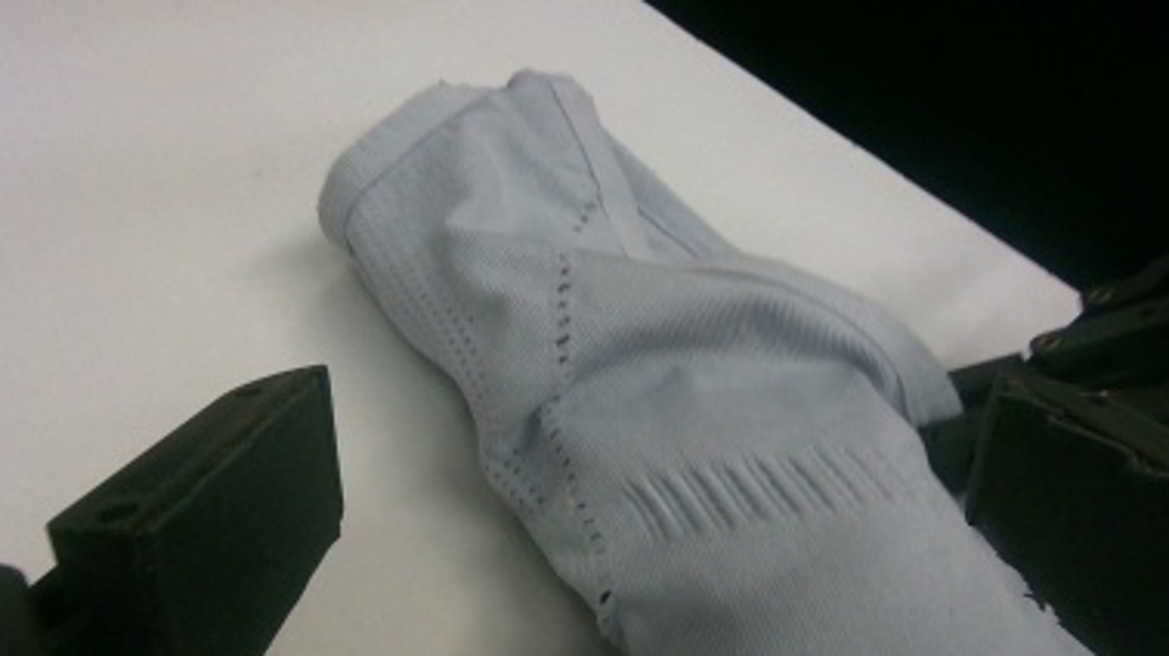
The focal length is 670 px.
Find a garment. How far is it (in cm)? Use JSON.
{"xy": [703, 394], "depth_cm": 15.6}
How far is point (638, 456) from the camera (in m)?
0.15
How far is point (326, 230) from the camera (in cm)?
19.8
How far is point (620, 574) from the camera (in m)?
0.14
